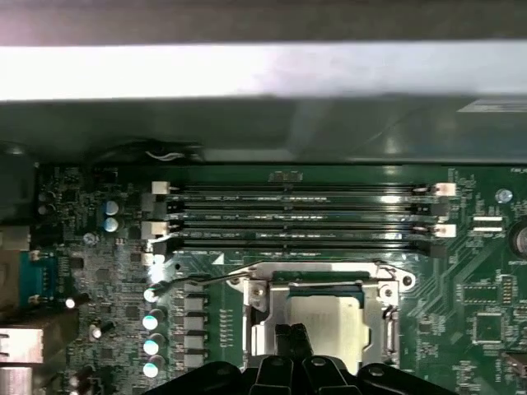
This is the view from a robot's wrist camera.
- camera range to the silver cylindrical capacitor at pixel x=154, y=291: 17.5 cm
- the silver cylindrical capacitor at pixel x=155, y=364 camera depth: 17.5 cm
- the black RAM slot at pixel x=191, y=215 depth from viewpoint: 17.9 cm
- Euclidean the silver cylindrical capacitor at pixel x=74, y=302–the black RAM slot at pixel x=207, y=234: 7.9 cm
